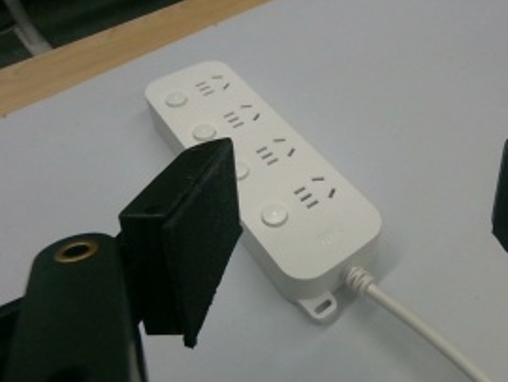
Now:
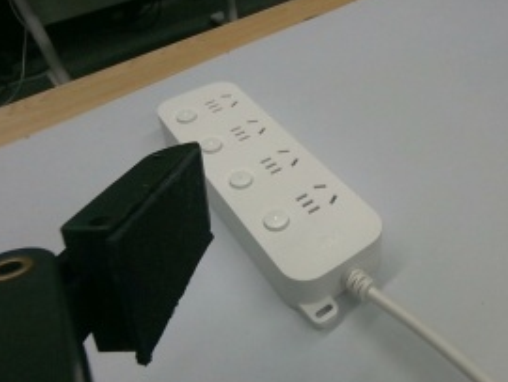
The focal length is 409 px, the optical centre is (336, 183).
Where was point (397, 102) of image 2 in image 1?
[393, 84]
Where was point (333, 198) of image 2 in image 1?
[332, 192]
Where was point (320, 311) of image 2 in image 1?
[319, 307]
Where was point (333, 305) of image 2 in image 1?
[332, 301]
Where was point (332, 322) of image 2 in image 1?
[330, 318]
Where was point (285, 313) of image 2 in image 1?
[283, 307]
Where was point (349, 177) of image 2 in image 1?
[345, 165]
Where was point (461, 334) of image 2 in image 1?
[457, 328]
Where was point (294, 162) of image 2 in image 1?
[291, 152]
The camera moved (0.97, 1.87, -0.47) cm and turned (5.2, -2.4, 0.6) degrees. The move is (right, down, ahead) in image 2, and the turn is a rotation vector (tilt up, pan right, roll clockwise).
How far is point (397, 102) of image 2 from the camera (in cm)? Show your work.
In image 1: (393, 84)
Lens distortion: small
With the camera's turn undone = (393, 84) rotated by (-5.2, 2.4, -0.6) degrees = (409, 121)
Parallax in y = 121 − 102 = 19 px
Pixels from centre = 121 − 183 = -62 px
Depth = (focal length × move down − pixels from centre × move ahead) ÷ parallax = (409 × 1.87 − (-62) × (-0.47)) ÷ 19 = (764.83 − 29.14) ÷ 19 = 735.69 ÷ 19 = 38.7 cm
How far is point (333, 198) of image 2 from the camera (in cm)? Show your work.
In image 1: (332, 192)
Lens distortion: small
With the camera's turn undone = (332, 192) rotated by (-5.2, 2.4, -0.6) degrees = (349, 229)
Parallax in y = 229 − 198 = 31 px
Pixels from centre = 229 − 183 = 46 px
Depth = (focal length × move down − pixels from centre × move ahead) ÷ parallax = (409 × 1.87 − 46 × (-0.47)) ÷ 31 = (764.83 − (-21.62)) ÷ 31 = 786.45 ÷ 31 = 25.4 cm
